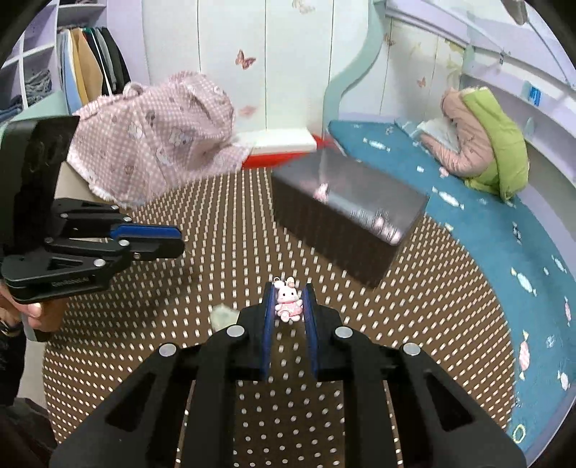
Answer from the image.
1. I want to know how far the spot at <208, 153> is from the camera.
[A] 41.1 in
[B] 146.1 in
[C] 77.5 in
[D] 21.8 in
A
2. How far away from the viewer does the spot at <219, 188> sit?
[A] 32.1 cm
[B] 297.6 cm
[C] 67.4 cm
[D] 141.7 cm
A
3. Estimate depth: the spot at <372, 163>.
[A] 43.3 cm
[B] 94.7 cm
B
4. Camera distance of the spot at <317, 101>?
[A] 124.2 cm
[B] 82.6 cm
A
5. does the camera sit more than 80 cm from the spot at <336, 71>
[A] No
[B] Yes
B
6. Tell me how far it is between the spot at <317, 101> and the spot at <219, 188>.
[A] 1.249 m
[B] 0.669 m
A
